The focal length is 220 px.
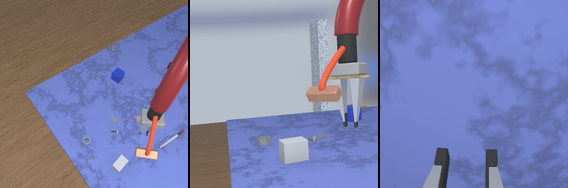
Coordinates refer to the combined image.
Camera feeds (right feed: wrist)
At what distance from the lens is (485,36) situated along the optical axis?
13.6 centimetres

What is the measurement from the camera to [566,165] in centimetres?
20.4

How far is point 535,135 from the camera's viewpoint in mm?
182

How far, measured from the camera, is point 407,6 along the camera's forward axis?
0.129 meters

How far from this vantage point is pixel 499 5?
12.4 centimetres
